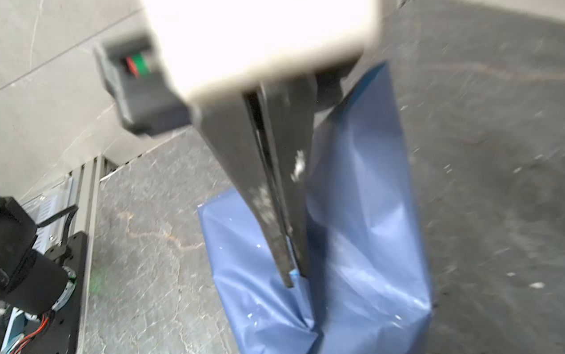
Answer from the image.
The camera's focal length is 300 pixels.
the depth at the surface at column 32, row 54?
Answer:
Roughly 494 millimetres from the viewpoint.
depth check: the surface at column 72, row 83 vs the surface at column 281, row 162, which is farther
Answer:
The surface at column 72, row 83 is deeper.
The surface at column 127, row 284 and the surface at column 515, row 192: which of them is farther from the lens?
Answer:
That's the surface at column 127, row 284.
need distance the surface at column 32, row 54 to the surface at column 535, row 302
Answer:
Somewhere around 717 millimetres.
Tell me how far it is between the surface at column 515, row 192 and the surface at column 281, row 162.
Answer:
About 284 millimetres, straight-line.
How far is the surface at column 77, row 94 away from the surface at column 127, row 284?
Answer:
My estimate is 378 millimetres.
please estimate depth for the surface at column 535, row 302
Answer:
Estimated at 226 millimetres.
